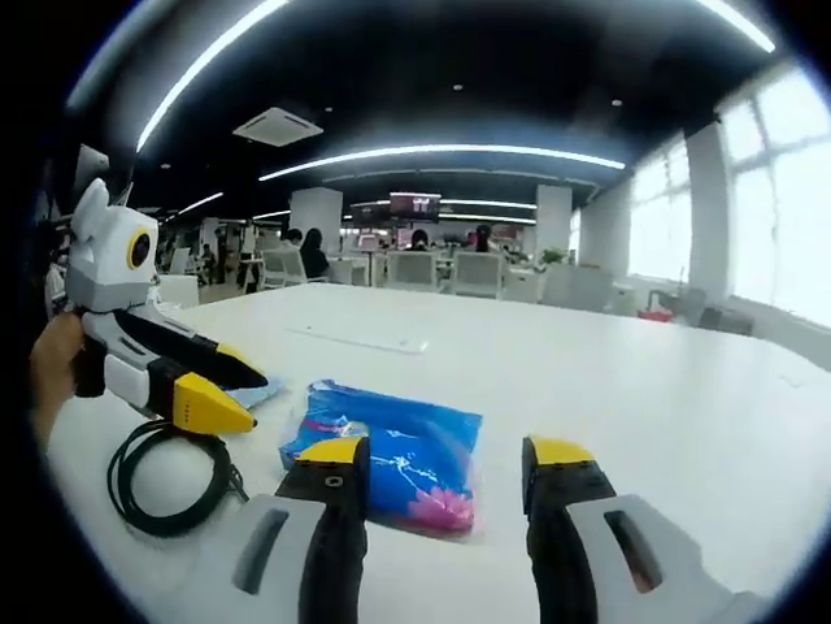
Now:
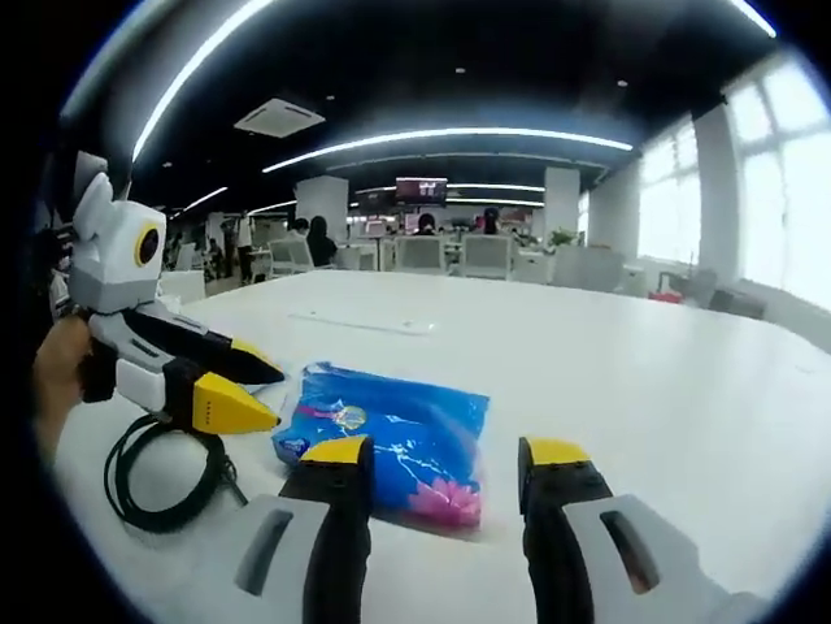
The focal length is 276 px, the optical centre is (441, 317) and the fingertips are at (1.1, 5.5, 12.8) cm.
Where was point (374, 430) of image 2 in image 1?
[376, 443]
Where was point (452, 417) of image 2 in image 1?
[447, 433]
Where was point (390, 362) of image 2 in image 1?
[387, 380]
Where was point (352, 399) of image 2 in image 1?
[356, 415]
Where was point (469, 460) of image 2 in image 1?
[463, 472]
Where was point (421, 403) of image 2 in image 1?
[418, 420]
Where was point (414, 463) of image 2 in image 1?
[414, 473]
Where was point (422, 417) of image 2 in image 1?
[420, 432]
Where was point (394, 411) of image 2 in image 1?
[395, 426]
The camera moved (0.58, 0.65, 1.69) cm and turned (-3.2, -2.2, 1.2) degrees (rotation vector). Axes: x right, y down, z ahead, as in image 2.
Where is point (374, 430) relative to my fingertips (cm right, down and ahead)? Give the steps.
Same point in image 1: (376, 443)
Lens distortion: too large to triangulate
Depth ≈ 14.9 cm
Right of the camera ≈ -3.9 cm
Down from the camera ≈ 6.7 cm
From the fingertips = (right, down, depth) - fingertips = (-3.9, 6.7, 14.9) - (1.1, 5.5, 12.8) = (-5.0, 1.2, 2.1) cm
Would the fingertips close on that exact spot? no
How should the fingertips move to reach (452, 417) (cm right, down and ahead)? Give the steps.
Same point in image 1: (447, 433)
Lens distortion: small
With the camera's turn undone = (447, 433) rotated by (3.2, 2.2, -1.2) degrees = (460, 415)
Disparity in x = 460 - 452 = 8 px, too small to triangulate
Depth ≈ 14.6 cm
Right of the camera ≈ 0.6 cm
Down from the camera ≈ 5.6 cm
From the fingertips = (right, down, depth) - fingertips = (0.6, 5.6, 14.6) - (1.1, 5.5, 12.8) = (-0.5, 0.1, 1.8) cm
Would the fingertips close on that exact spot? no
